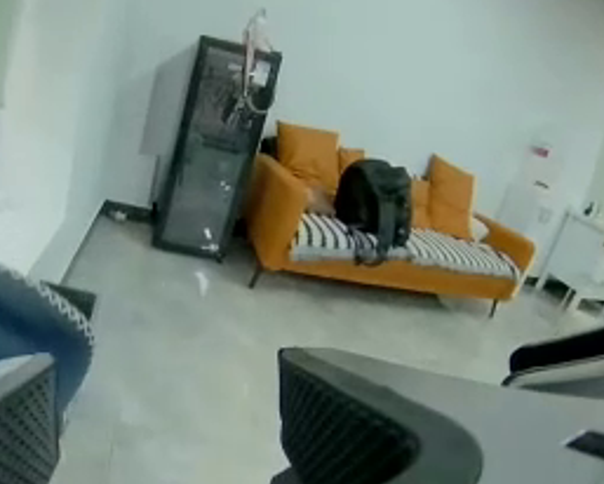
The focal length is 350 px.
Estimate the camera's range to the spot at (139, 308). ~120.1 centimetres
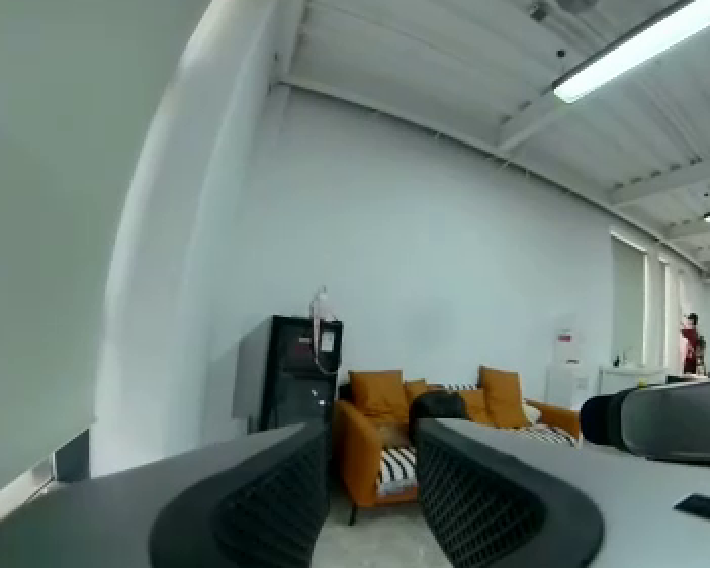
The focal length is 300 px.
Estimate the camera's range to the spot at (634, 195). ~245.4 centimetres
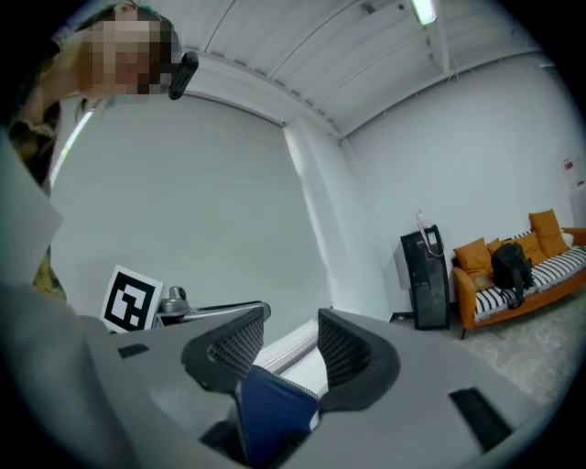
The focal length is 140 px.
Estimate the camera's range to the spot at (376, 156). ~149.3 centimetres
